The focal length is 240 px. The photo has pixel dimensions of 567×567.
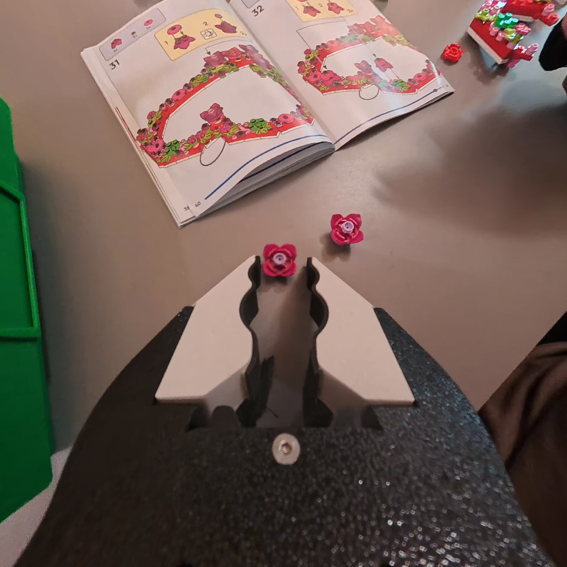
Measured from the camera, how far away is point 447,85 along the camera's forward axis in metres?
0.200

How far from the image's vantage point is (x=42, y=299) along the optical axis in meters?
0.141

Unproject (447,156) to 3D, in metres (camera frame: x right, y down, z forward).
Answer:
(0.128, -0.099, 0.185)

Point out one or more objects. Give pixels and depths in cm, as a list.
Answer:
- open instruction booklet (239, 101): 16.0 cm
- grey table (429, 245): 16.6 cm

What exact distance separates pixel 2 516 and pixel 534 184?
0.342m

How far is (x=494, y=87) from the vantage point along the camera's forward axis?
20.6cm

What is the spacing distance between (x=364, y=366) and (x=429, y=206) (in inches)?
6.07

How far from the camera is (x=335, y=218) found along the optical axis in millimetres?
153

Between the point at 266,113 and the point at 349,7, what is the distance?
16.3cm

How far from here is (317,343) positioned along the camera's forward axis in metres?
0.079

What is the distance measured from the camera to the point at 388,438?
0.169 ft

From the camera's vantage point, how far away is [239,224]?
0.161 metres

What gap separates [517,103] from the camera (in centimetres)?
20.3

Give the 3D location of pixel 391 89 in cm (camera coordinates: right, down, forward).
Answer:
(8.7, -15.7, 19.3)

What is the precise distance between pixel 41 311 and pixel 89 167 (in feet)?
0.326

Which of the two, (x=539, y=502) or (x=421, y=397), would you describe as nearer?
(x=421, y=397)

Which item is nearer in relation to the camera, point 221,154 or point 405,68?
point 221,154

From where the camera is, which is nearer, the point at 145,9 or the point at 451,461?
the point at 451,461
